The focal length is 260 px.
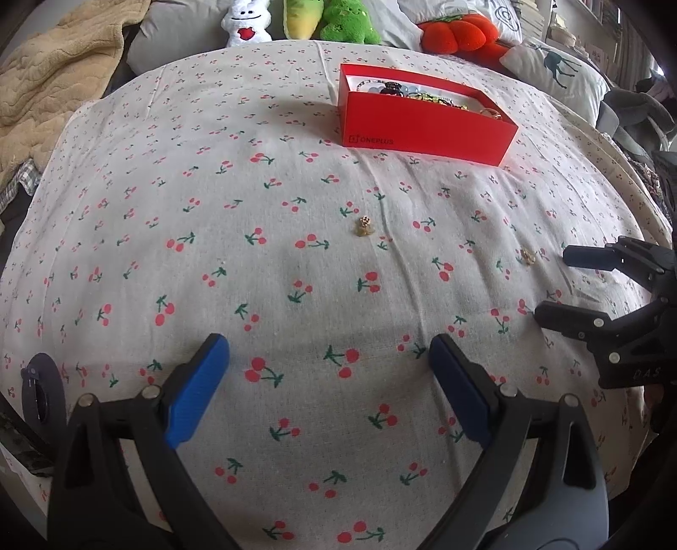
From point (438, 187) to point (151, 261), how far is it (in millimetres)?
209

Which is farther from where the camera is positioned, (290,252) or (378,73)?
(378,73)

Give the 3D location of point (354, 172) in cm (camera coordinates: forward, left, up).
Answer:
(18.2, -2.0, 6.9)

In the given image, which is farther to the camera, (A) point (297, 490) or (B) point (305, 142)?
(B) point (305, 142)

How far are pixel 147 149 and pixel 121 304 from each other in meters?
0.19

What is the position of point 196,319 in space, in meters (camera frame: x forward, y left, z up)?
(0.116, 0.065, -0.026)

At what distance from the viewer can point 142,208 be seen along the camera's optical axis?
15.8 centimetres

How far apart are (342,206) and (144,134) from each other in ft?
0.93

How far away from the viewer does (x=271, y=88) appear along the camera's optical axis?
0.905 feet

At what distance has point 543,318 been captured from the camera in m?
0.11

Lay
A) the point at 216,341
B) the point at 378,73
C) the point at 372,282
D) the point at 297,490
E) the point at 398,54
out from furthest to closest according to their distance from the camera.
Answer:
1. the point at 398,54
2. the point at 378,73
3. the point at 372,282
4. the point at 216,341
5. the point at 297,490

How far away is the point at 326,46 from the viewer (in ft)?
1.16

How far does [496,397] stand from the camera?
6.2cm

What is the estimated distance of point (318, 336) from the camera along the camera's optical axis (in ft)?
0.38

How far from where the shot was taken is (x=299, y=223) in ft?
0.50

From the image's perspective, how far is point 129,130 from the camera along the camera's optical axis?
10.25 inches

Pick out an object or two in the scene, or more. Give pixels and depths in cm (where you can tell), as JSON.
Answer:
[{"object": "beige blanket", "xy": [50, 85]}, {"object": "cherry-print cloth", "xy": [253, 275], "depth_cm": 13.2}, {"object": "red box", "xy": [423, 123], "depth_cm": 19.3}]

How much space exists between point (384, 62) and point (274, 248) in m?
0.41
